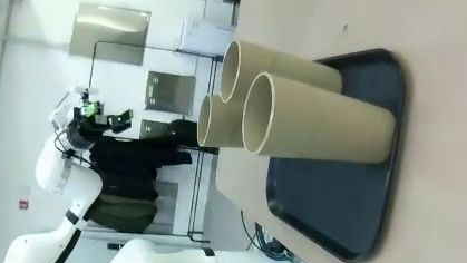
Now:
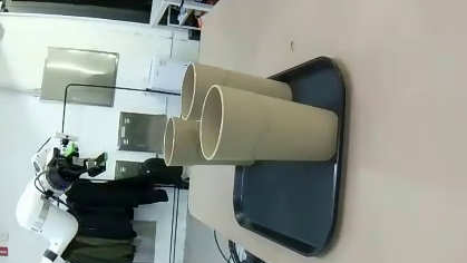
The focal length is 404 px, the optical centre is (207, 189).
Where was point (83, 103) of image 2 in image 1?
[111, 60]
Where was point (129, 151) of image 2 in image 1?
[156, 110]
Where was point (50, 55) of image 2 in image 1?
[81, 10]
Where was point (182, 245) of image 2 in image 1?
[203, 209]
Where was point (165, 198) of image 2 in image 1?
[189, 161]
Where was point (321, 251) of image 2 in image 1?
[362, 259]
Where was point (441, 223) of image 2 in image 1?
out of view
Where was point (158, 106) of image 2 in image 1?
[188, 67]
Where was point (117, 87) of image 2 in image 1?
[147, 46]
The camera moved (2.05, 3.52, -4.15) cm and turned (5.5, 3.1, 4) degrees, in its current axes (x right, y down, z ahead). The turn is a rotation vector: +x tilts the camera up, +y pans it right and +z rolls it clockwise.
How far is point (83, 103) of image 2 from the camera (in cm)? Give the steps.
Match in image 1: (111, 60)
Lens distortion: too large to triangulate
Depth by eye ~ 405.8 cm
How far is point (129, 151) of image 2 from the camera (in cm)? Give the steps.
Match in image 1: (156, 110)
Lens distortion: small
Without the rotation = (156, 110) rotated by (-5.5, -3.1, -4) degrees = (130, 154)
Disparity in y = 154 - 151 = 3 px, too small to triangulate
Depth by eye ~ 419.4 cm
